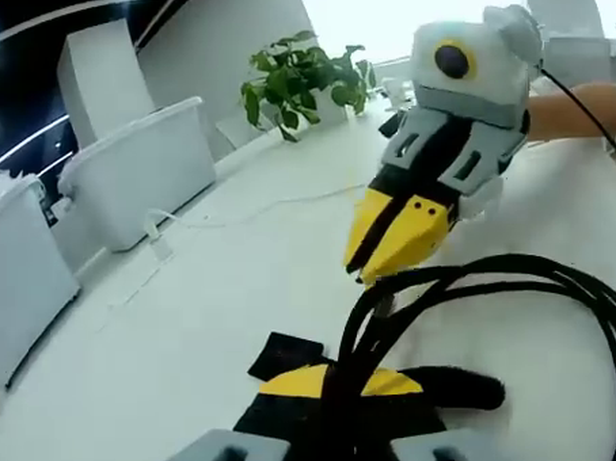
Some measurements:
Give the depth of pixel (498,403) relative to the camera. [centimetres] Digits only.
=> 9
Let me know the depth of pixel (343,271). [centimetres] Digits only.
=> 22
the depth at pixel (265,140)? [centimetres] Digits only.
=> 114
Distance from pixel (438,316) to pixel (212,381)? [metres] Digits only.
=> 0.16
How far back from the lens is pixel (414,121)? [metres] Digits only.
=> 0.18
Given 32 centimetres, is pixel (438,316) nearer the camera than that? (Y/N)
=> Y
